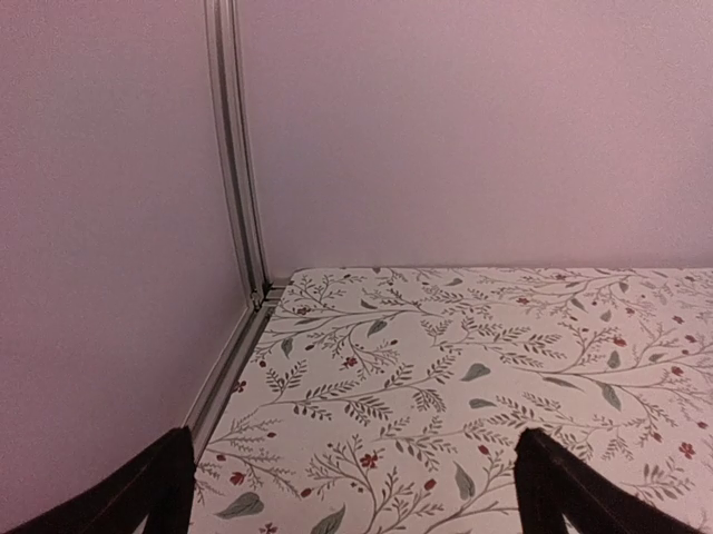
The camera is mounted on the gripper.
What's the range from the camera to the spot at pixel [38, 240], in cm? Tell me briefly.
The distance between the lens and the spot at pixel [38, 240] is 17.7 centimeters.

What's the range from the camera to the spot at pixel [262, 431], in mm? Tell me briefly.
The z-distance from the camera to the spot at pixel [262, 431] is 279 millimeters.

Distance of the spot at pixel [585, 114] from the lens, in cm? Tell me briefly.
The spot at pixel [585, 114] is at a depth of 40.3 centimeters.

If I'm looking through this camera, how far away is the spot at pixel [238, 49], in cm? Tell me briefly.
The range from the camera to the spot at pixel [238, 49] is 40.9 centimeters.

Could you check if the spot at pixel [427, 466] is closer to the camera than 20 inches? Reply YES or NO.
YES.

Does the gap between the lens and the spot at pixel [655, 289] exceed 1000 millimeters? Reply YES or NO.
NO.

